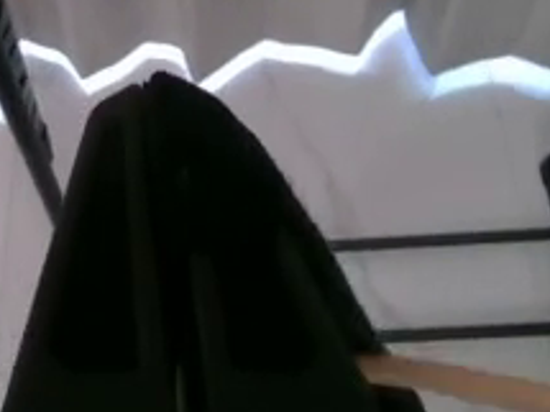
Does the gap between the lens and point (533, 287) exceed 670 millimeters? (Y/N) Y
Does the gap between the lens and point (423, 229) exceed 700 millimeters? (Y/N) Y
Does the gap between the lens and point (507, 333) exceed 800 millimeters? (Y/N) Y
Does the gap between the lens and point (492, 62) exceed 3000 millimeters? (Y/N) N
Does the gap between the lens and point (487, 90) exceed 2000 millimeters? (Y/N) N
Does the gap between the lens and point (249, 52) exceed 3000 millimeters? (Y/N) N
